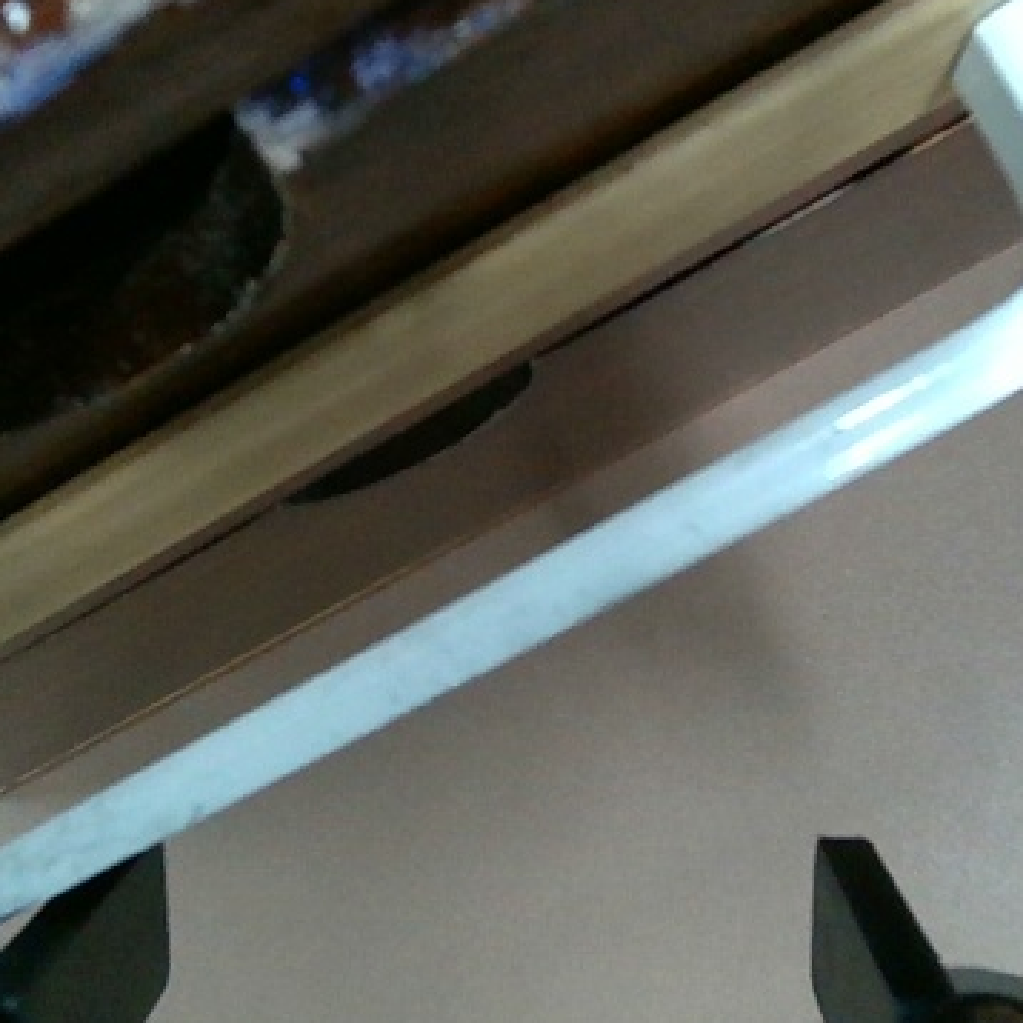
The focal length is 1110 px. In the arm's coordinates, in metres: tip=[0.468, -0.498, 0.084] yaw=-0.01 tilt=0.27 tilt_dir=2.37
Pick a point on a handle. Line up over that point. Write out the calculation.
Handle: pixel (578, 581)
Where the gripper would land: (595, 783)
Gap right in the image: about 0.026 m
Gap up in the image: about 0.046 m
Image right, in the arm's axes = (cos(yaw), sin(yaw)) = (cos(-0.01), sin(-0.01)) = (1.000, -0.010)
Image up, in the arm's axes = (-sin(yaw), cos(yaw)) = (0.010, 1.000)
Move = gap right * image right + gap up * image up = 0.026 * (1.000, -0.010) + 0.046 * (0.010, 1.000) = (0.026, 0.046) m
Goal = tip + move = (0.468, -0.498) + (0.026, 0.046) = (0.494, -0.452) m
Distance to move = sqrt(0.026^2 + 0.046^2) = 0.053 m
Lined up to begin with (within 0.02 m)? 0.053 >= 0.02, so no
